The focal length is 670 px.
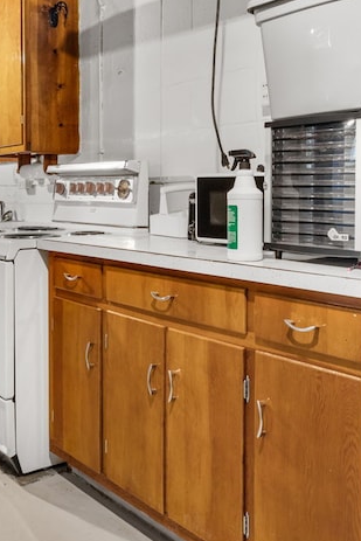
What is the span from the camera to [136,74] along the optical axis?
333 centimetres

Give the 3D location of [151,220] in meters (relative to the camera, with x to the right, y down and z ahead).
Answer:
(-0.14, -0.25, 3.21)

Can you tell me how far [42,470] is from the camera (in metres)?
2.84

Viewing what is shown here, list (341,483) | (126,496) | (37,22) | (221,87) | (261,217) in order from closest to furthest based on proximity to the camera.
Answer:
1. (341,483)
2. (261,217)
3. (126,496)
4. (221,87)
5. (37,22)

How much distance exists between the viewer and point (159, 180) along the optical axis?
3.20 meters

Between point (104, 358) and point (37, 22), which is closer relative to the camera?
point (104, 358)

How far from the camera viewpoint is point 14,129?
147 inches

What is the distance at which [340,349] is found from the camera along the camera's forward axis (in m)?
1.58

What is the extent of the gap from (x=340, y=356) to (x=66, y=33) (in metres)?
2.83

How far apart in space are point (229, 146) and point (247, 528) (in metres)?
1.56

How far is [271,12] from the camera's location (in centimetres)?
184

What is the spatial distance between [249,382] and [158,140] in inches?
66.7

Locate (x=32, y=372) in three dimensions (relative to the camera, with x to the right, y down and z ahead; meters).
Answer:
(-0.61, 0.41, 2.76)

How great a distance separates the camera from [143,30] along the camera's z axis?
327cm

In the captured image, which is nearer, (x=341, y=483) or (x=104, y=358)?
(x=341, y=483)

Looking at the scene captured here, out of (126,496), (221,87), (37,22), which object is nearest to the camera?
(126,496)

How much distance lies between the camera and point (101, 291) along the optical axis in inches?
95.5

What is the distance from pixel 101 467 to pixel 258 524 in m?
0.81

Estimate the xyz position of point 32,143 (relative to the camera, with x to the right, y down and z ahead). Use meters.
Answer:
(-0.82, -0.71, 3.64)

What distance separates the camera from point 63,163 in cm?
393

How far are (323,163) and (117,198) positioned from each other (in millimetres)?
1692

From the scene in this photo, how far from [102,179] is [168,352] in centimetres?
152
